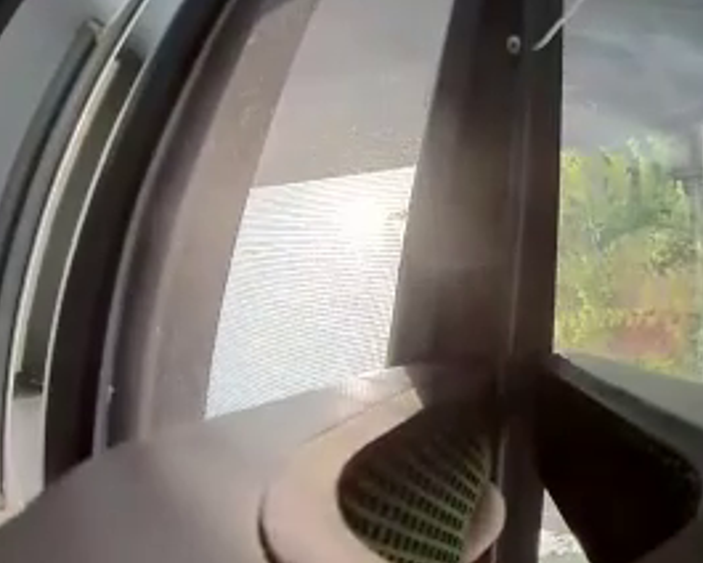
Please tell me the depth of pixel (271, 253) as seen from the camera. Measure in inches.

around 15.8 in

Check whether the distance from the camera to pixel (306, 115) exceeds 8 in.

yes

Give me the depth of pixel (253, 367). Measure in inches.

around 15.4 in

